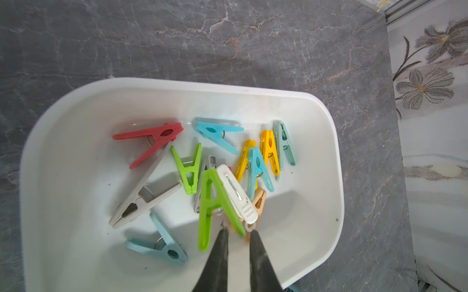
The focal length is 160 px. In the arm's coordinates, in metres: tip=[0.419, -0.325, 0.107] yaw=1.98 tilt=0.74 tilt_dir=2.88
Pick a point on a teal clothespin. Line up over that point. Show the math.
Teal clothespin: at (168, 250)
Spot straight below the gripper: (198, 204)
Error right in the picture ≈ -0.027 m
Error up in the picture ≈ -0.035 m
Picture right, in the arm's axes = (cos(yaw), sin(yaw)) = (cos(1.98), sin(1.98)) = (-0.398, 0.917)
Picture up, in the arm's axes = (-sin(yaw), cos(yaw)) = (-0.917, -0.398)
Move = error right × picture right + error up × picture up = -0.027 × (-0.398, 0.917) + (-0.035) × (-0.917, -0.398) = (0.043, -0.011) m
Goal = tip + move = (0.419, -0.325) + (0.043, -0.011) = (0.462, -0.336) m
Distance to move = √(0.043² + (-0.011)²) = 0.044 m
Lined up before moving (within 0.02 m)? 0.044 ≥ 0.02, so no
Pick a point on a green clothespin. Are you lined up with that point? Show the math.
Green clothespin: at (190, 187)
Spot straight below the gripper: (198, 204)
Error right in the picture ≈ -0.008 m
Error up in the picture ≈ 0.017 m
Picture right, in the arm's axes = (cos(yaw), sin(yaw)) = (cos(1.98), sin(1.98)) = (-0.398, 0.917)
Picture up, in the arm's axes = (-sin(yaw), cos(yaw)) = (-0.917, -0.398)
Move = error right × picture right + error up × picture up = -0.008 × (-0.398, 0.917) + 0.017 × (-0.917, -0.398) = (-0.012, -0.014) m
Goal = tip + move = (0.419, -0.325) + (-0.012, -0.014) = (0.407, -0.339) m
Distance to move = √((-0.012)² + (-0.014)²) = 0.018 m
Lined up (within 0.02 m)? 0.018 < 0.02, so yes
